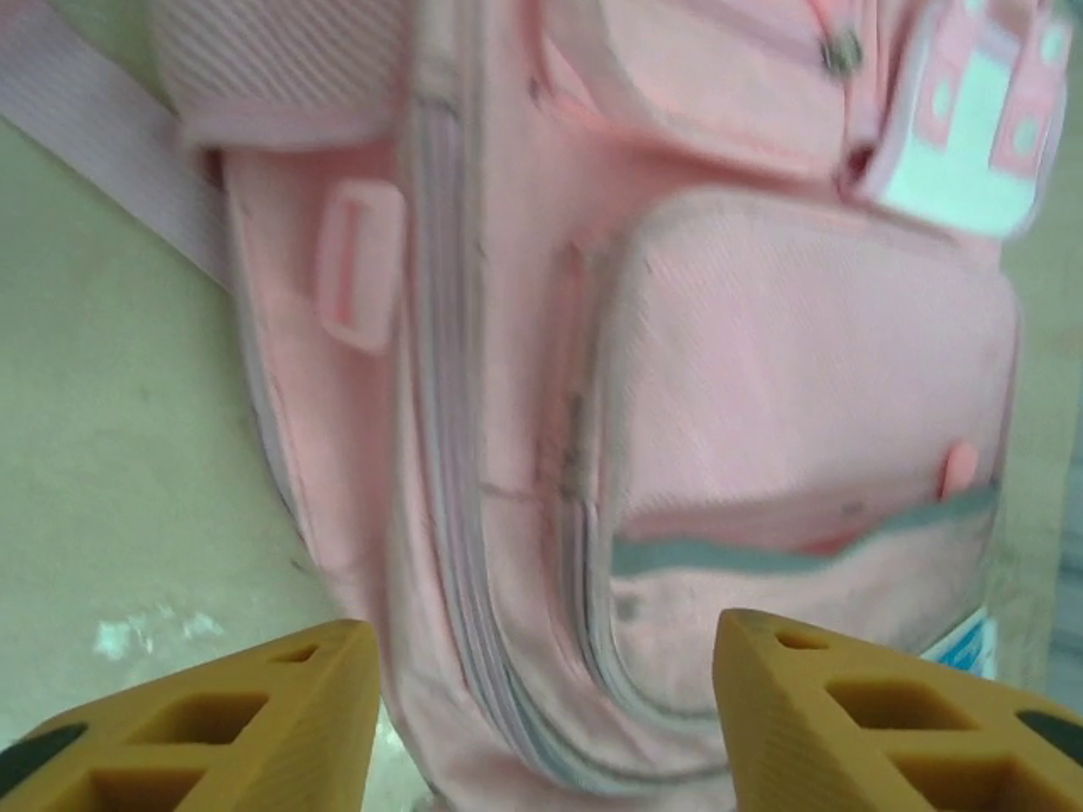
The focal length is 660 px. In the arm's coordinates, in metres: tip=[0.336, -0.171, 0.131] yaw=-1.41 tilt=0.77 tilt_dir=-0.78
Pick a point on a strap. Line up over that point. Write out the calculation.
Strap: pixel (73, 102)
Going straight down, the gripper lands at: (316, 527)
Offset right in the image ≈ -0.048 m
Offset up in the image ≈ 0.100 m
Image right, in the arm's axes = (cos(yaw), sin(yaw)) = (cos(-1.41), sin(-1.41)) = (0.160, -0.987)
Image up, in the arm's axes = (-sin(yaw), cos(yaw)) = (0.987, 0.160)
Move = offset right × image right + offset up × image up = -0.048 × (0.160, -0.987) + 0.100 × (0.987, 0.160) = (0.091, 0.063) m
Goal = tip + move = (0.336, -0.171) + (0.091, 0.063) = (0.427, -0.108) m
Distance to move = √(0.091² + 0.063²) = 0.111 m
Already lined up (within 0.02 m)? 0.111 ≥ 0.02, so no
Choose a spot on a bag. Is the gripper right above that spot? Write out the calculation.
Bag: pixel (630, 312)
Going straight down, the gripper lands at: (316, 527)
Offset right in the image ≈ 0.061 m
Offset up in the image ≈ 0.054 m
Image right, in the arm's axes = (cos(yaw), sin(yaw)) = (cos(-1.41), sin(-1.41)) = (0.160, -0.987)
Image up, in the arm's axes = (-sin(yaw), cos(yaw)) = (0.987, 0.160)
Move = offset right × image right + offset up × image up = 0.061 × (0.160, -0.987) + 0.054 × (0.987, 0.160) = (0.063, -0.052) m
Goal = tip + move = (0.336, -0.171) + (0.063, -0.052) = (0.399, -0.223) m
Distance to move = √(0.063² + (-0.052)²) = 0.082 m
Lined up (within 0.02 m)? 0.082 ≥ 0.02, so no
